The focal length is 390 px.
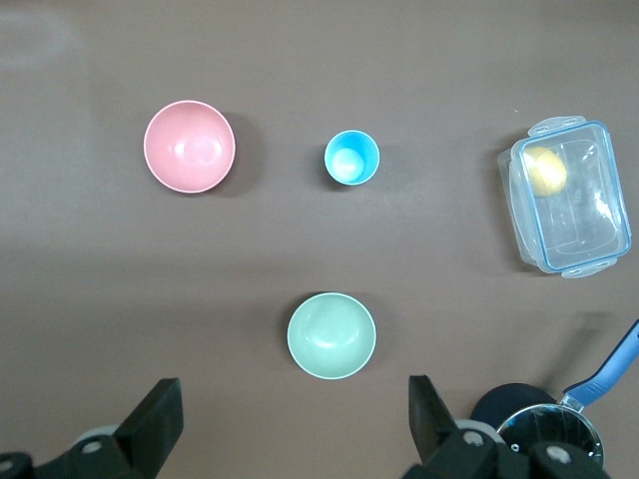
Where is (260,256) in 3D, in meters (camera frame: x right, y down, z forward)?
(-0.100, 0.026, 0.626)

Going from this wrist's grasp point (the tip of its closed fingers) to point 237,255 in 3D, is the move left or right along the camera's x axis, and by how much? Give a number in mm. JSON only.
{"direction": "left", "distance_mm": 126}

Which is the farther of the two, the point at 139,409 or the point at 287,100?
the point at 287,100

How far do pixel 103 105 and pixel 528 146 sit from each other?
65.9 cm

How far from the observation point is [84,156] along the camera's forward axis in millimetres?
614

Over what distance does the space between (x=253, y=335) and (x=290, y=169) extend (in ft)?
0.913

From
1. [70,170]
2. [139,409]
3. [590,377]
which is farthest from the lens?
[70,170]

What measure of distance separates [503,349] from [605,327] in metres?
0.172

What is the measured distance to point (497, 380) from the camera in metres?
0.642

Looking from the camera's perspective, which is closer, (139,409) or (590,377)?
(139,409)

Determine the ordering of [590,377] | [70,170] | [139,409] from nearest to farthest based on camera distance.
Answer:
[139,409]
[590,377]
[70,170]

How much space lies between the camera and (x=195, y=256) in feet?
2.051

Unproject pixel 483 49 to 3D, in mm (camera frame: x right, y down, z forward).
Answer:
(255, -302, 604)

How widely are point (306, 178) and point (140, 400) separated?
0.460 metres

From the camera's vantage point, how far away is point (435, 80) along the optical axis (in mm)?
607

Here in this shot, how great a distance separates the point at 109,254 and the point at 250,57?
389 mm

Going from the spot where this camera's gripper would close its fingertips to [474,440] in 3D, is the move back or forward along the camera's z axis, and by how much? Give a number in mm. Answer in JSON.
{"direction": "back", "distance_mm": 61}

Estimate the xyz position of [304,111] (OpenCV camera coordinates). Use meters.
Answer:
(-0.028, -0.205, 0.610)

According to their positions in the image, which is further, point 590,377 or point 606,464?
point 606,464

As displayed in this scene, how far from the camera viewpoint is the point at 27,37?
60.1cm

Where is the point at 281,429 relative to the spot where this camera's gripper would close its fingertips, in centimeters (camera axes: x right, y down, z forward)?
(-5.8, 25.8, 48.3)

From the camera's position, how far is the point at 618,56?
604 millimetres

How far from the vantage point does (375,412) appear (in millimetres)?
646

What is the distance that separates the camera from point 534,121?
0.612m

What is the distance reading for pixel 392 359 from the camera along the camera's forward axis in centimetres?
64.0

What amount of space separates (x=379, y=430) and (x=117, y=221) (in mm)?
555

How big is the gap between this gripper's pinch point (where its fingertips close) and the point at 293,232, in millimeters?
467
